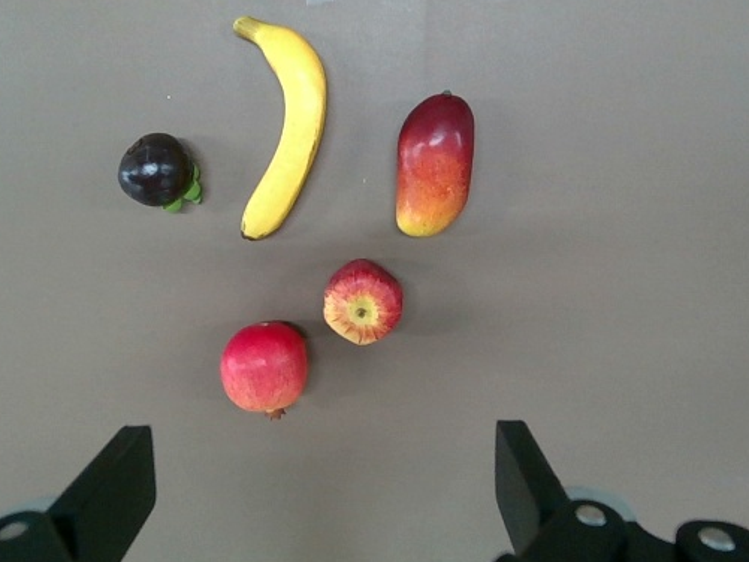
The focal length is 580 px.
Query: Work out how far left or right the pomegranate is from the claw. In cm, please. Roughly is fine. Return JSON. Use signs: + is right.
Result: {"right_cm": -7}
Query: Robot, is the apple under 10 cm from your finger tips? Return JSON.
Result: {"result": false}
Query: how far in front of the tool tip is the pomegranate, along the approach
In cm, please. Roughly is fine. Return JSON.
Result: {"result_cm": 32}
